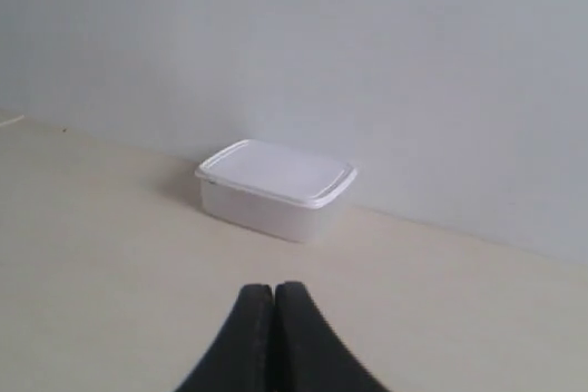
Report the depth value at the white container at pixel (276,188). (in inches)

25.8 in.

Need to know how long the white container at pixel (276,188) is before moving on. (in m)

0.186 m.

